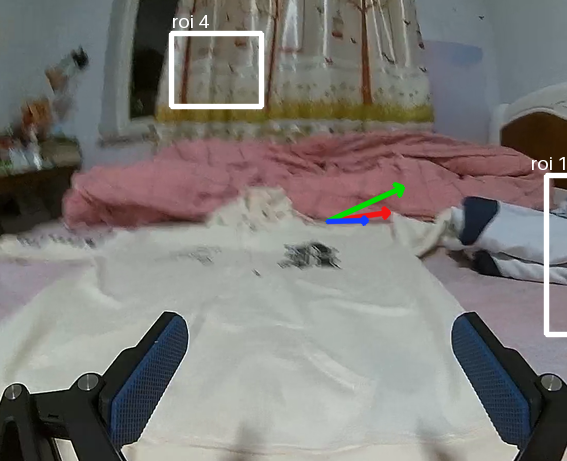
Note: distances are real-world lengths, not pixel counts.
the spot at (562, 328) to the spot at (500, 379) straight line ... 31.4 cm
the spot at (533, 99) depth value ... 103.1 cm
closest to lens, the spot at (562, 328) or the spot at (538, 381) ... the spot at (538, 381)
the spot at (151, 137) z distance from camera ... 154.1 cm
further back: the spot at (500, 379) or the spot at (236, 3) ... the spot at (236, 3)
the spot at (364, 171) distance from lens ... 89.2 cm
